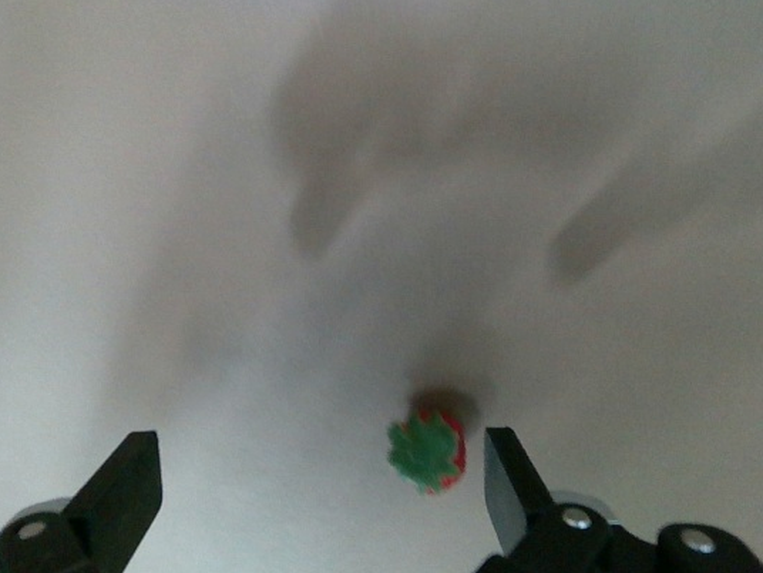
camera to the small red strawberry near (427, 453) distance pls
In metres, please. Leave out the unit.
0.214

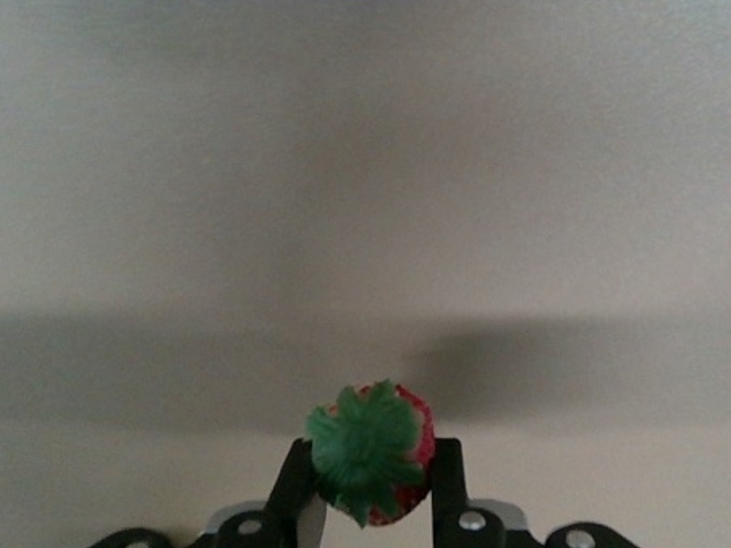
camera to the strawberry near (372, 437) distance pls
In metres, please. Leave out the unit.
0.138

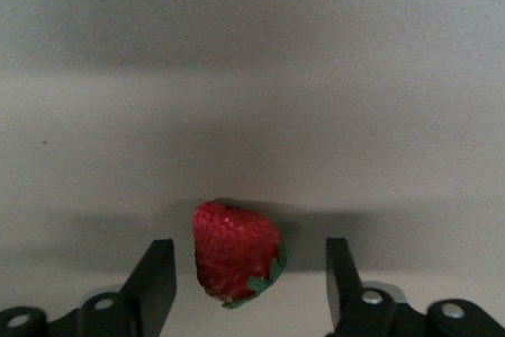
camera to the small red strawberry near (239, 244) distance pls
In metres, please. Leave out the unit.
0.141

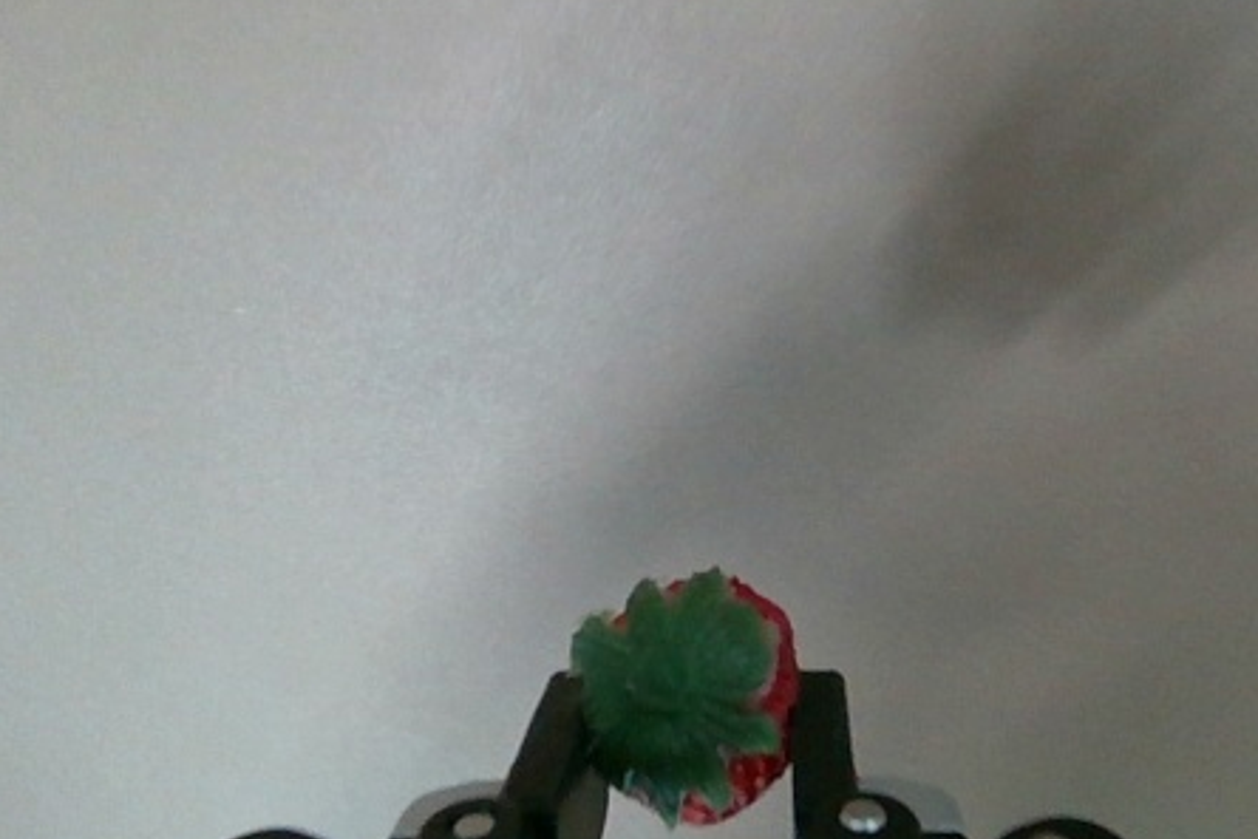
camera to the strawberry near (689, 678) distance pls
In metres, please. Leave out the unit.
0.143

